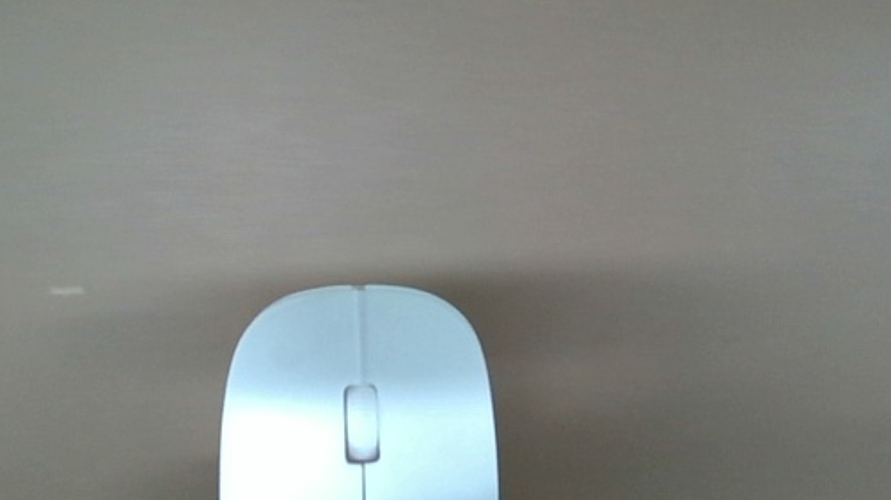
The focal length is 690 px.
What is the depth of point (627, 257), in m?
0.246
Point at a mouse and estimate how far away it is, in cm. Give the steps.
Pixel: (357, 458)
Endpoints: (219, 491), (497, 491)
Size in the image = 497 - 219 = 278 px
Real size: about 5.7 cm
Distance from the camera = focal length * real size / size in the image = 690 * 5.7 / 278 = 14.1 cm
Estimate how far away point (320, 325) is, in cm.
14.9
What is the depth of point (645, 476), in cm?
25.4
